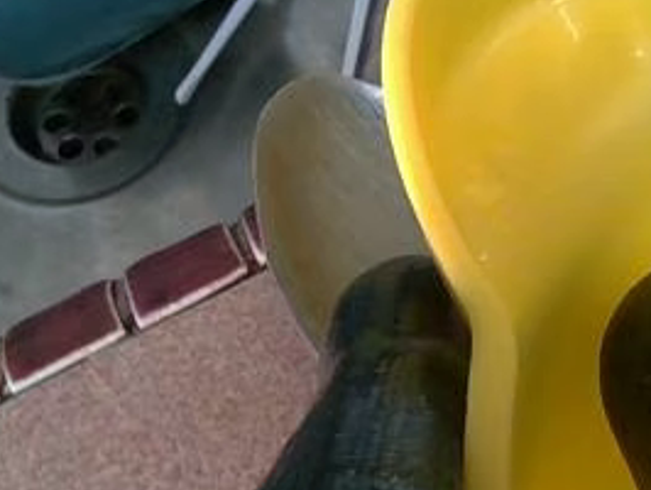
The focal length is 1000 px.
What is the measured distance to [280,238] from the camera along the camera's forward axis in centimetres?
14.0

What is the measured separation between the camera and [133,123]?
14.32 inches

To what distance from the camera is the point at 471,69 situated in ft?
0.34

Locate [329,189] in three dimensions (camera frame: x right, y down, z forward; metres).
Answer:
(0.001, -0.007, 0.132)

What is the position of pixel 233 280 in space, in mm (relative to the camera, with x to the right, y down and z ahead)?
(-13, 5, 152)

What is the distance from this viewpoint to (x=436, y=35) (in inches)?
3.81

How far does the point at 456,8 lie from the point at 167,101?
275 millimetres

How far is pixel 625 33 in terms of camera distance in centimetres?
10.8

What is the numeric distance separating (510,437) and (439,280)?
1.9 centimetres

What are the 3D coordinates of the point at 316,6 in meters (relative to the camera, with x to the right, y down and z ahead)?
(-0.002, -0.087, 0.363)

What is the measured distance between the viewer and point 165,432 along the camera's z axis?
0.14 metres

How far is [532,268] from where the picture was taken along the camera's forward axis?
9.9 centimetres

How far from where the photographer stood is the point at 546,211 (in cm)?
10.4

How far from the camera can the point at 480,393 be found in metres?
0.07
